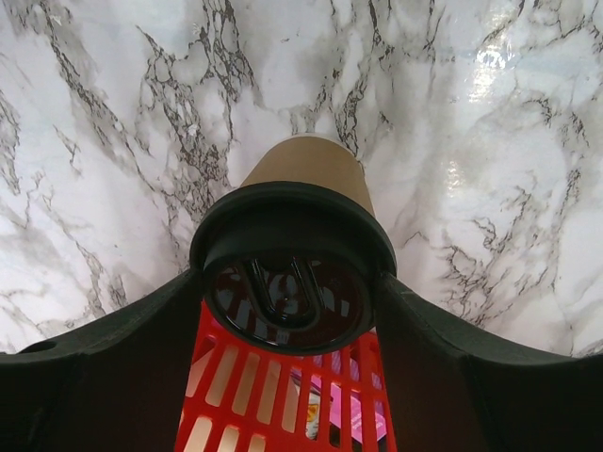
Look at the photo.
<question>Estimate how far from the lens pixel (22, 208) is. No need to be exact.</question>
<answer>274 mm</answer>
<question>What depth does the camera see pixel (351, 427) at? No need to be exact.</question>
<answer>219 mm</answer>
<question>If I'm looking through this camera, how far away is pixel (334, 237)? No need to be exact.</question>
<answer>128 mm</answer>
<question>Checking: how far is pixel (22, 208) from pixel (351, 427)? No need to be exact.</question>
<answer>281 mm</answer>
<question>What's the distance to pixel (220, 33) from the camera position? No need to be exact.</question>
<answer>189 mm</answer>
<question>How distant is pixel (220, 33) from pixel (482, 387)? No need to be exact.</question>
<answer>196 mm</answer>
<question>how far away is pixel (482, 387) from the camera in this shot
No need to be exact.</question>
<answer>59 mm</answer>
